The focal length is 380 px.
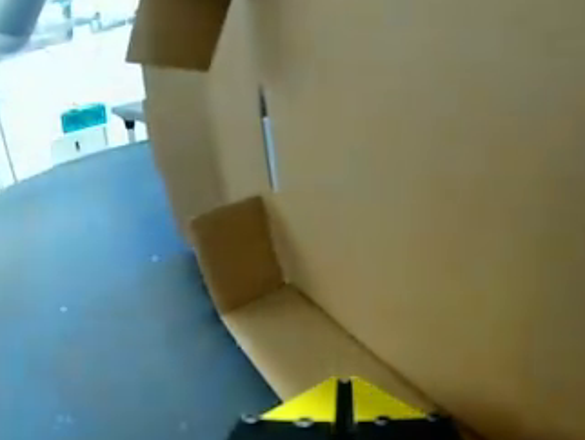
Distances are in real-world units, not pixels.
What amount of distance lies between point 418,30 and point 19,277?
26.4 cm

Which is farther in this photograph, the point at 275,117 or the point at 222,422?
the point at 275,117

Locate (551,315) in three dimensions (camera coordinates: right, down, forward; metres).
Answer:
(0.052, 0.019, 0.063)

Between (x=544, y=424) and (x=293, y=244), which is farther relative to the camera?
(x=293, y=244)

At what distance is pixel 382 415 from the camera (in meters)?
0.09

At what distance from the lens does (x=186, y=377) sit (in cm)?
13.1

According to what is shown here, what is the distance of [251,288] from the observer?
0.17 meters

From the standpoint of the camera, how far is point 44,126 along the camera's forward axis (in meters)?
2.24

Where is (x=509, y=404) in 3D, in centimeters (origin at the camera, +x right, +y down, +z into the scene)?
(5.4, 4.7, 7.7)

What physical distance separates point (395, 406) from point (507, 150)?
2.84 inches

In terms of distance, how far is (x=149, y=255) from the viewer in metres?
0.22

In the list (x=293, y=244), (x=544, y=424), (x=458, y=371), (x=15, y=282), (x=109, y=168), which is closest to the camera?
(x=544, y=424)

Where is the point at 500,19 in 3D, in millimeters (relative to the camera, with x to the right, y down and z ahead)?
(38, -39, 57)

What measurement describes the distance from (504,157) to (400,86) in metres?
0.03

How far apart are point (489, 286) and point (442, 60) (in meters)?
0.05

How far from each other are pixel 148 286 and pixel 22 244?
15.9cm

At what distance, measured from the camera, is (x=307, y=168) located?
128mm

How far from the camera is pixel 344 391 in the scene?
0.10 metres

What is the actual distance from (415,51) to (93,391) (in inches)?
6.10

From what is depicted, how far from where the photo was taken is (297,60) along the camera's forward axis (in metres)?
0.12

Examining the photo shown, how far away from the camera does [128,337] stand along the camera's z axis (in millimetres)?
153

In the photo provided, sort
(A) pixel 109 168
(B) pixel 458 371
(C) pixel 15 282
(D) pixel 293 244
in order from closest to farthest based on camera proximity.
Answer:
(B) pixel 458 371 < (D) pixel 293 244 < (C) pixel 15 282 < (A) pixel 109 168
